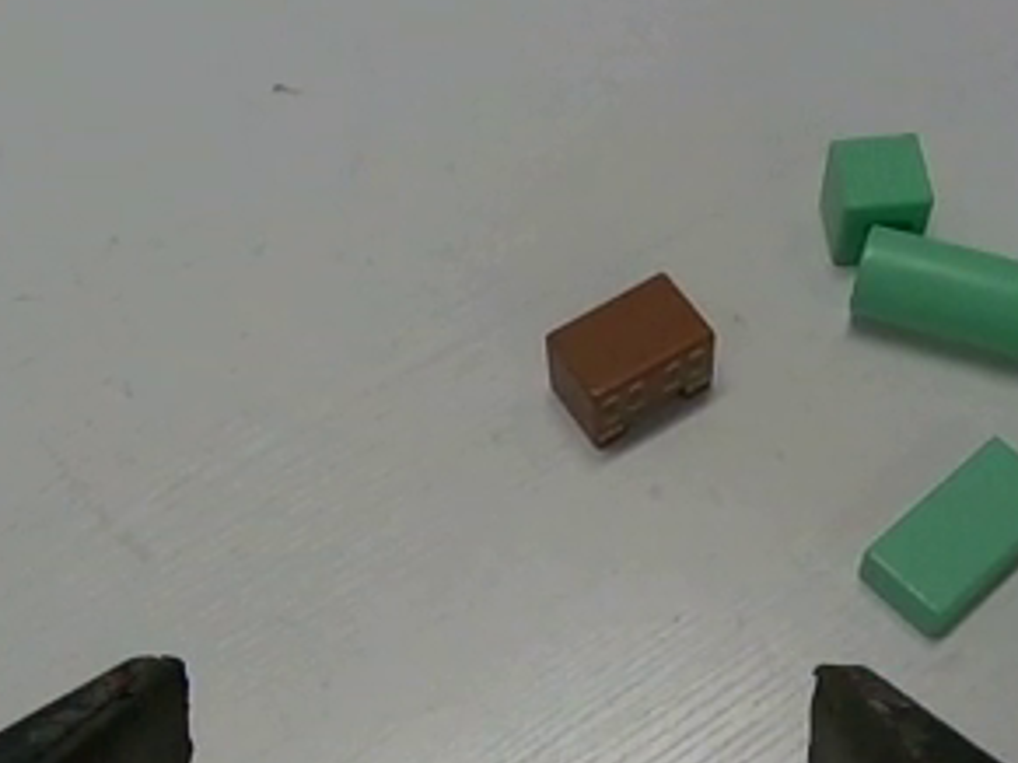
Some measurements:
In a mirror-image copy of this photo, is the green bar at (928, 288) to the left or right of the small brown block at (631, 358)? left
Would 'it's to the left of the small brown block at (631, 358)' be a correct hint for locating the green bar in this photo? no
Dragging the green block at (942, 558) to the right in the image: toward the centre or away from the centre? away from the centre
